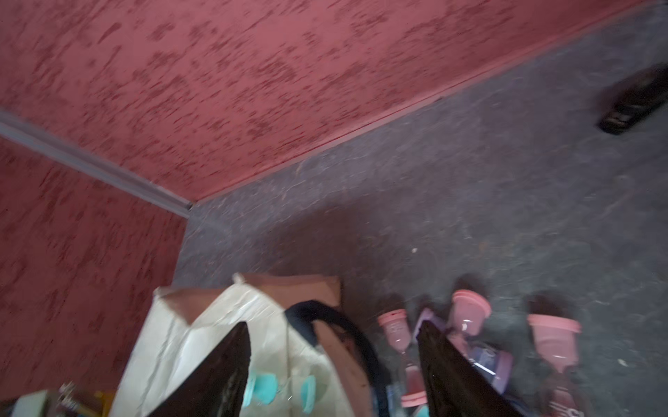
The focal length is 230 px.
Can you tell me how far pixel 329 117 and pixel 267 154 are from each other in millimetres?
204

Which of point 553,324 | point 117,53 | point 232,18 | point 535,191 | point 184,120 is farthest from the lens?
point 184,120

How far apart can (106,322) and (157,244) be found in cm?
21.4

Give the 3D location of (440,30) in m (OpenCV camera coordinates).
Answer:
(0.195, -0.287, 0.412)

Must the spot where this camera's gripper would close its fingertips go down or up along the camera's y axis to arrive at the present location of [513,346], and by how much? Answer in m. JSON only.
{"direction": "down", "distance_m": 0.113}

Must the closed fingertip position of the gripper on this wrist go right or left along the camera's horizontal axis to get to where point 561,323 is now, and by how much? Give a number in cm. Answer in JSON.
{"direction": "right", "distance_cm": 25.1}

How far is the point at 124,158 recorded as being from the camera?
2.064 feet

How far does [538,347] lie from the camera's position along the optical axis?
26.2cm

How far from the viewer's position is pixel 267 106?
520mm

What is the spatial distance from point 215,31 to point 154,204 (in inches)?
22.62

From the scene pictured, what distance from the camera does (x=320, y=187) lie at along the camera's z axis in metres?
0.547

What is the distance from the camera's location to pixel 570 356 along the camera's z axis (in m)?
0.246

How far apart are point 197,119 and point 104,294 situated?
469 millimetres

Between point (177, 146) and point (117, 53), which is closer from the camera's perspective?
point (117, 53)

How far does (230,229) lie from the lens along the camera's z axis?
64.0 centimetres

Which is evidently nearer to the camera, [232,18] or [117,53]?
[232,18]

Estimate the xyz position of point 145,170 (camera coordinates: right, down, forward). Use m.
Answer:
(-0.530, -0.093, 0.673)

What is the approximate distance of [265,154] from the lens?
2.114ft

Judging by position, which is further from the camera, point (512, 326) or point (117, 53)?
point (117, 53)

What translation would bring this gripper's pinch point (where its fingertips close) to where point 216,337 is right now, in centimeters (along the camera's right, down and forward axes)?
(-15.4, 11.7, 22.1)

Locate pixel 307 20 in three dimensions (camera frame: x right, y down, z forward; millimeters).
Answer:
(-38, -286, 388)

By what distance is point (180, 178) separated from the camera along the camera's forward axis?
0.713m

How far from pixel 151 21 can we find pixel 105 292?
1.928ft

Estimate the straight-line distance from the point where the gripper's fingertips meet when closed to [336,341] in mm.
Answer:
135

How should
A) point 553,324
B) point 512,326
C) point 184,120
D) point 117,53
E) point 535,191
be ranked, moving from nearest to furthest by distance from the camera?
1. point 553,324
2. point 512,326
3. point 535,191
4. point 117,53
5. point 184,120

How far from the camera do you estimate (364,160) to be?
0.519 m

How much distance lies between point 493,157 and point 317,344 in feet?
1.278
